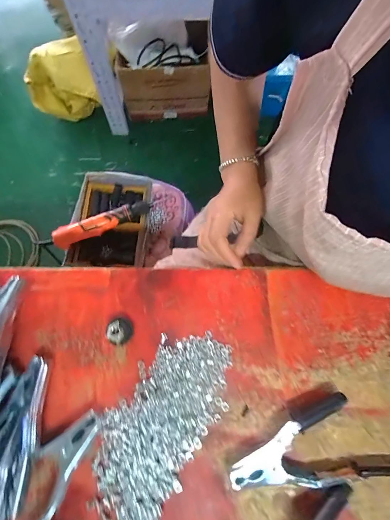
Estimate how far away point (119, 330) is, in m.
0.305
